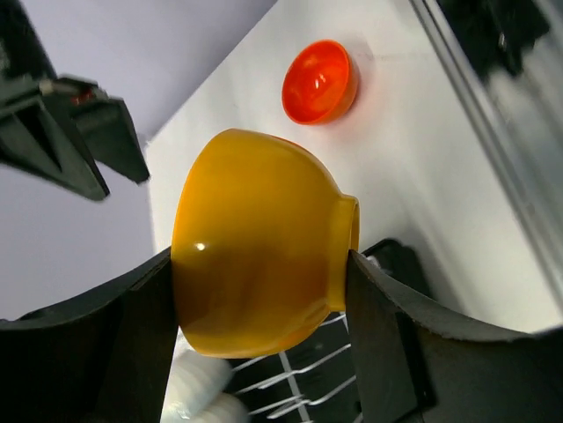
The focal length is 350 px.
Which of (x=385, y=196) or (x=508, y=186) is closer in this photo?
(x=508, y=186)

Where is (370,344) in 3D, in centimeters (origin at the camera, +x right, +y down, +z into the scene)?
(2.6, 3.8, 10.0)

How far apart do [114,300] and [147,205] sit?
0.825 meters

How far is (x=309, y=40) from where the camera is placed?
542mm

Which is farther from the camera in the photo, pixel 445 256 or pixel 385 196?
pixel 385 196

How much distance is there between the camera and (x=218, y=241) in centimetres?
12.3

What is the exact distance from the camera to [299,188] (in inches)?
5.24

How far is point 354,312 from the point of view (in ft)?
0.401

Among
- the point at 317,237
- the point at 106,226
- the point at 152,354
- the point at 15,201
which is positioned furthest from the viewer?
the point at 106,226

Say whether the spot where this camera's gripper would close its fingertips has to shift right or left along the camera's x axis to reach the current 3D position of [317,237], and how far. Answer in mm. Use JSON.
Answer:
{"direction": "right", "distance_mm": 20}

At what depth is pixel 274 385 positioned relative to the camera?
44.5 centimetres

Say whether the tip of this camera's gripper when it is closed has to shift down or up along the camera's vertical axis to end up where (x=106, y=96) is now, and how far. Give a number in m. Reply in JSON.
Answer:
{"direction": "up", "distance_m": 0.125}

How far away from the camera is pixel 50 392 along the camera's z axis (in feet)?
0.203

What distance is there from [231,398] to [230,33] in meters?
0.657

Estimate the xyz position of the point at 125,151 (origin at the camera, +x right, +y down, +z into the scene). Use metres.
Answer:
(-0.153, -0.062, 0.338)

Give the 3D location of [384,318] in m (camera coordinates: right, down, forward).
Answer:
(0.027, 0.027, 0.087)

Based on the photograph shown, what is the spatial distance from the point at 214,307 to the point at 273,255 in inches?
1.14

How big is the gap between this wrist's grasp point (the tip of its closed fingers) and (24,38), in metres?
0.274

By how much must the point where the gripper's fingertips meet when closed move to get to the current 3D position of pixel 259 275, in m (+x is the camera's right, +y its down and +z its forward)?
(-0.001, 0.005, -0.024)

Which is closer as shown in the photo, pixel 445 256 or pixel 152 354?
pixel 152 354

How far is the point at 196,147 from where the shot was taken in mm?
735

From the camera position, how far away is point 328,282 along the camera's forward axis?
13.5 centimetres

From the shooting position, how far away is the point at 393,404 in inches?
3.14

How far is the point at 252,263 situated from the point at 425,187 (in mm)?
325

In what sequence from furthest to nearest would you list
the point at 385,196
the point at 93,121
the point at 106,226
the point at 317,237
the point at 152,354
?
the point at 106,226, the point at 385,196, the point at 93,121, the point at 317,237, the point at 152,354

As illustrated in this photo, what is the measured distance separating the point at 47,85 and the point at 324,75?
1.108 ft

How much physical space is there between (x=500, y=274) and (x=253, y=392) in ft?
1.113
